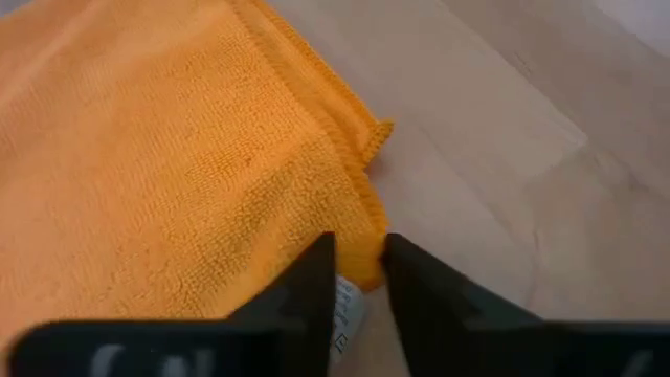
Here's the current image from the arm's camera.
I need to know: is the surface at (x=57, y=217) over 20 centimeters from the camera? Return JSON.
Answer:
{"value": false}
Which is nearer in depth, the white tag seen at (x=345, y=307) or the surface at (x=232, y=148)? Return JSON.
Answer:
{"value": "white tag seen at (x=345, y=307)"}
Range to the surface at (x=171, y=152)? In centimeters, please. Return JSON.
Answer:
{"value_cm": 13.9}
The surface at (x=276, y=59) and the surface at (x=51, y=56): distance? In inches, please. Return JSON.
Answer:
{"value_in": 4.5}
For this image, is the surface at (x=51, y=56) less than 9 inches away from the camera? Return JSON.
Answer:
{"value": true}
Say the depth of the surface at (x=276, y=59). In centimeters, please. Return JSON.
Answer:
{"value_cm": 14.6}
